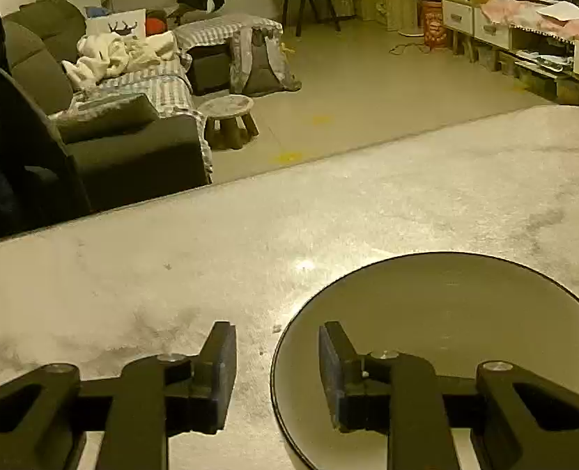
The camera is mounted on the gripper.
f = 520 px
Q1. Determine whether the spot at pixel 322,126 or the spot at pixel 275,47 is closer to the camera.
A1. The spot at pixel 322,126

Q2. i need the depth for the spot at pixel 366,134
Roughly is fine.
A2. 8 feet

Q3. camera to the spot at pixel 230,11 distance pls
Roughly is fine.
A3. 14 feet

